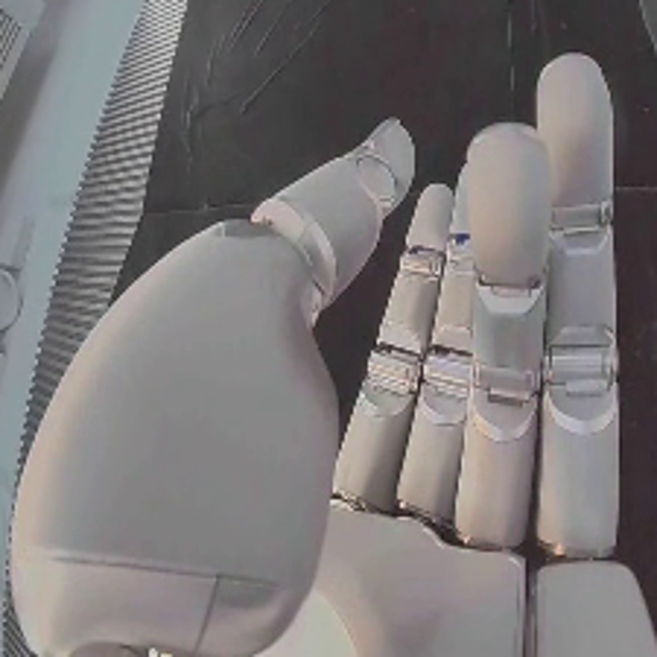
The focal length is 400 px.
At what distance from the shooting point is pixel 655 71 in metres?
0.56

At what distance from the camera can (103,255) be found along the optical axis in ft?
4.22

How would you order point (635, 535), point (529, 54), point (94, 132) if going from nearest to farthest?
1. point (635, 535)
2. point (529, 54)
3. point (94, 132)

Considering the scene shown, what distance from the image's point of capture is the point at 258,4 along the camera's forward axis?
3.504 feet

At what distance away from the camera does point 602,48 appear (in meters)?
0.61

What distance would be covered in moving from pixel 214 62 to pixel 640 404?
1.30m

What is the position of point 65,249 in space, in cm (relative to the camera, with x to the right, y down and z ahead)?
(-108.2, -24.2, 141.0)

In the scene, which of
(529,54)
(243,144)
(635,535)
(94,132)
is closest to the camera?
(635,535)

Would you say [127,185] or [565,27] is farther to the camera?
[127,185]

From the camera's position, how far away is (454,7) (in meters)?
0.77

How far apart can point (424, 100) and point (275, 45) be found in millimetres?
489

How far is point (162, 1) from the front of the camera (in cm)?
140.1

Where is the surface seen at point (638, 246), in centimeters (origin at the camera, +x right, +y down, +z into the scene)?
(53.6, -10.0, 56.3)

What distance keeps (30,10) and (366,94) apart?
1.95 m

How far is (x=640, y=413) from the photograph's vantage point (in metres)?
0.53

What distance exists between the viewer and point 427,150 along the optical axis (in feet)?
2.50

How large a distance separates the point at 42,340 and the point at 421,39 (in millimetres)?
1638

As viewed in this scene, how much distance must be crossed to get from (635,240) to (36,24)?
2.55 m

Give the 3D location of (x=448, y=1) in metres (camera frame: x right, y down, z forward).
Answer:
(0.288, -0.607, 0.782)

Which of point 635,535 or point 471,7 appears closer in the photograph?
point 635,535

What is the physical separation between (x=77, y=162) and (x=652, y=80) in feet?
6.42

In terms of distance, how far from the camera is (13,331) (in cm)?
147.4

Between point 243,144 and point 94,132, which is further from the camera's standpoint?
point 94,132
